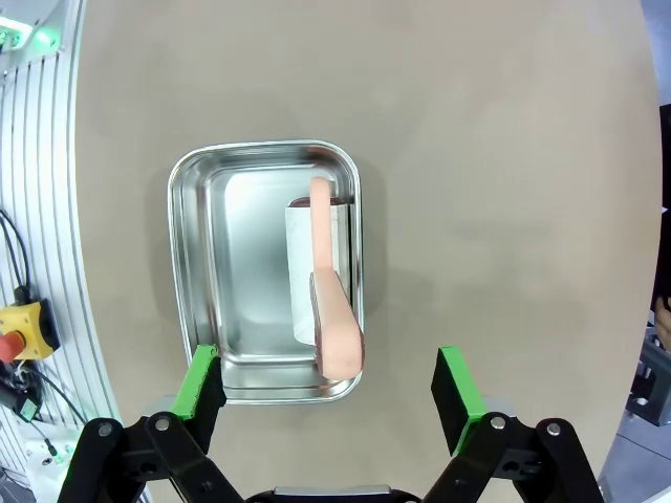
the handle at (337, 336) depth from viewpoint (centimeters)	14.0
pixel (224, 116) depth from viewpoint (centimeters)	27.8
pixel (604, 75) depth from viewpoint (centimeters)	28.0
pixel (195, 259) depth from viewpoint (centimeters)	27.6
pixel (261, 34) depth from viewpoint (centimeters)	26.5
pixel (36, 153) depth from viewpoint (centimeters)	40.4
